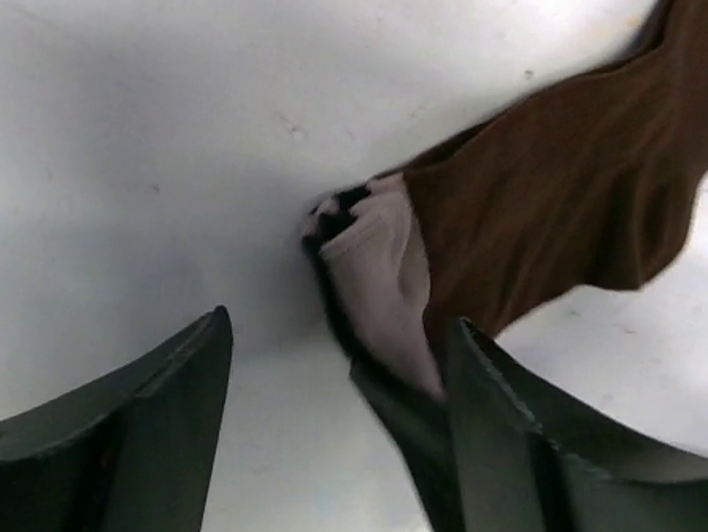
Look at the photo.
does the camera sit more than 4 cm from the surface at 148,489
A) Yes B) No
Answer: A
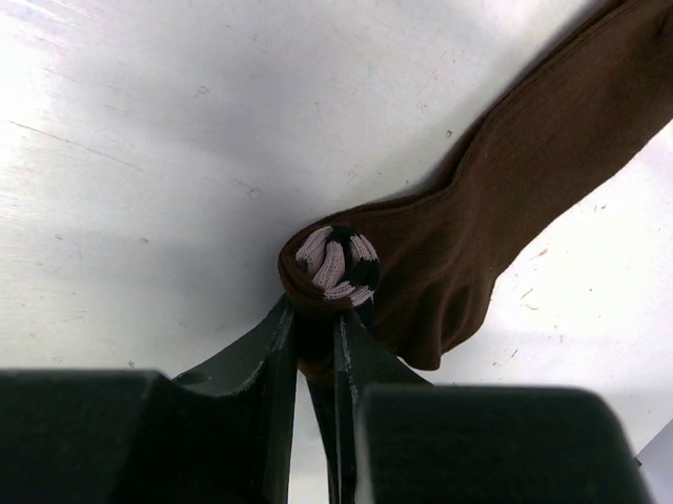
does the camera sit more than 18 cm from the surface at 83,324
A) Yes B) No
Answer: B
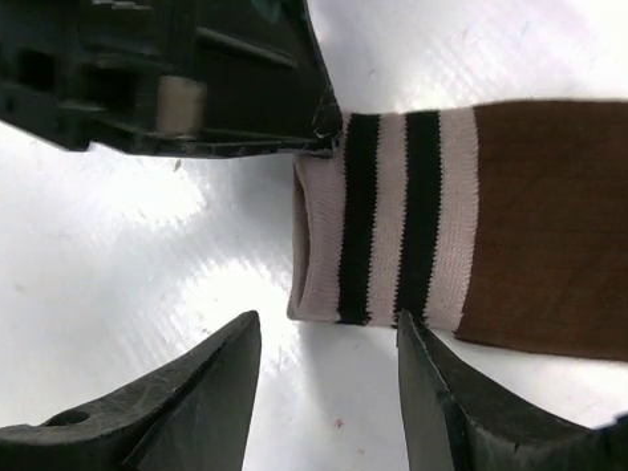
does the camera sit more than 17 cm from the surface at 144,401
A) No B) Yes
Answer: A
